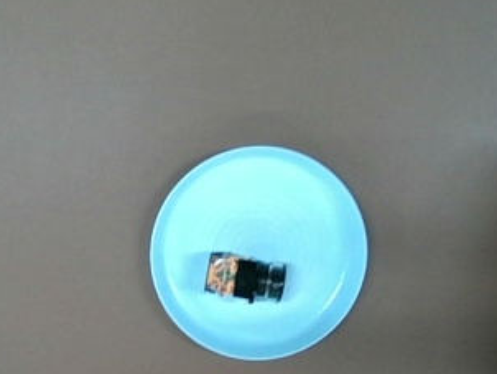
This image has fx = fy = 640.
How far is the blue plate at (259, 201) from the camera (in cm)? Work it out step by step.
Real size ≈ 18.5 cm
Edge pixels: (150, 253), (366, 253)
Apparent size = 366 - 150 = 216 px
Depth = focal length · real size / apparent size = 640 · 18.5 / 216 = 54.8 cm
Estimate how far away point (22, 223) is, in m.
0.577
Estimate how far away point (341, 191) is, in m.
0.538
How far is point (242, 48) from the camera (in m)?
0.540
